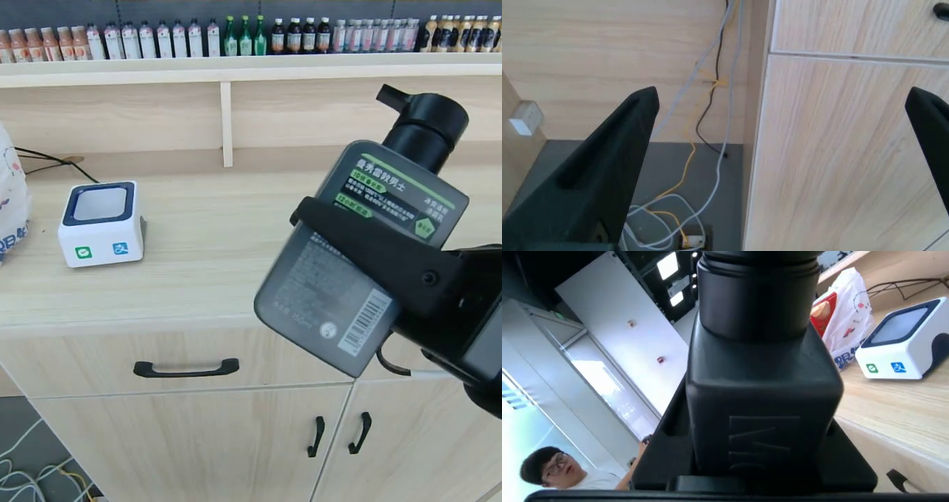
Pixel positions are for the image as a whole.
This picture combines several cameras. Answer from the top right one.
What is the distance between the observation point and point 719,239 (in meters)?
1.027

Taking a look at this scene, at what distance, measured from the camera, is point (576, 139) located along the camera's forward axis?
1271mm

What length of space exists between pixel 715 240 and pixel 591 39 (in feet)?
2.211

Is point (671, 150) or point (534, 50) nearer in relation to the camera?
point (534, 50)

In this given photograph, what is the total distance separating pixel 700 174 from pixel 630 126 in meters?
1.057

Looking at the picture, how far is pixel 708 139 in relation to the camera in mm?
1207

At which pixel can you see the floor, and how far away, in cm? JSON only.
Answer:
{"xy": [672, 222], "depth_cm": 106.1}

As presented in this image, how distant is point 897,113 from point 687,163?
84.7 cm

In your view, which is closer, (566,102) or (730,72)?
(730,72)

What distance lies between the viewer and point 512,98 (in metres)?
1.074

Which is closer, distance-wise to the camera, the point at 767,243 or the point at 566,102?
the point at 767,243

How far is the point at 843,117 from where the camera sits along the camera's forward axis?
42.8 cm

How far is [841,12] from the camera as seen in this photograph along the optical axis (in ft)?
1.027

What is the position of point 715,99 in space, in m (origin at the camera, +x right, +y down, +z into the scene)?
(-0.032, -0.075, 1.058)

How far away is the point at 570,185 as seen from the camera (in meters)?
0.089

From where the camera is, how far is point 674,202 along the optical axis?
1099 millimetres

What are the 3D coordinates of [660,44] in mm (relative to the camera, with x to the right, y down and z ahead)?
(-178, -214, 922)

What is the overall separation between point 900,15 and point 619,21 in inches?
28.88
